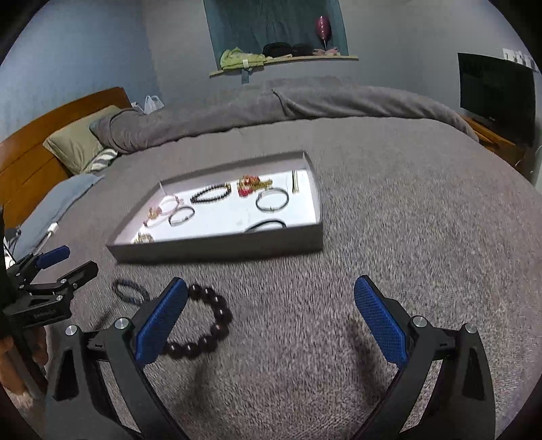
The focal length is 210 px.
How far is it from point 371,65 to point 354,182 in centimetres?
227.0

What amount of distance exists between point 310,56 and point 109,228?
228.7 cm

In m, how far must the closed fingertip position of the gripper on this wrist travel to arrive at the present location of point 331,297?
0.060

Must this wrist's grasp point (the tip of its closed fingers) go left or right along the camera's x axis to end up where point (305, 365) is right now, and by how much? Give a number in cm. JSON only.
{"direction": "right", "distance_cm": 2.4}

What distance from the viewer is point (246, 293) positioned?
0.177 m

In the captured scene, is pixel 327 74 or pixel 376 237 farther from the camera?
pixel 327 74

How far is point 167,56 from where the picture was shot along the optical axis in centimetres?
163.1

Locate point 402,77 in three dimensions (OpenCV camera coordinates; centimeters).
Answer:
(148.7, -160.2, 152.8)

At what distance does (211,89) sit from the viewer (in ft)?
6.336

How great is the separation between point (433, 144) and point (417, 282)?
1.396ft

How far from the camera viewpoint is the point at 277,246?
0.199 metres

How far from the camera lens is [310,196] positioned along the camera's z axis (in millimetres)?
274

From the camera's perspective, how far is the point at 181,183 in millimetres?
376

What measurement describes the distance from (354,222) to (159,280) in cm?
23.0

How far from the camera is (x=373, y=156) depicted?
0.350 m

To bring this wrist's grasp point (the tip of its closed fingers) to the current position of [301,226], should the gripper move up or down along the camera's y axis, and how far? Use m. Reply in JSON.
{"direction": "up", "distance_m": 0.033}

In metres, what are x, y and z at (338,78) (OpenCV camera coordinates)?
(0.440, -0.900, 1.029)

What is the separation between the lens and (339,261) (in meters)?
0.181

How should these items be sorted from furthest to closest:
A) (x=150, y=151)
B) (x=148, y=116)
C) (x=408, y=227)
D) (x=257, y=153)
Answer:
(x=148, y=116) > (x=150, y=151) > (x=257, y=153) > (x=408, y=227)

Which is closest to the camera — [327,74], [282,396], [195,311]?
[282,396]

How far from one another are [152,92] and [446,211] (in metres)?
2.595

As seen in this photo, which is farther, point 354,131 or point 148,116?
point 148,116

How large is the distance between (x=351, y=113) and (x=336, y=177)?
1.531 ft

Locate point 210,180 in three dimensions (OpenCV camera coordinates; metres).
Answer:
(-0.106, -0.076, 0.368)

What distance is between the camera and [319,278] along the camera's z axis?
0.172 m

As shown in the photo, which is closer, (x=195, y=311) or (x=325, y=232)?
(x=195, y=311)

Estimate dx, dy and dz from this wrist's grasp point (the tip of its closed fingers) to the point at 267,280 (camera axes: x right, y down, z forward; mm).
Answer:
(-2, 16, 54)
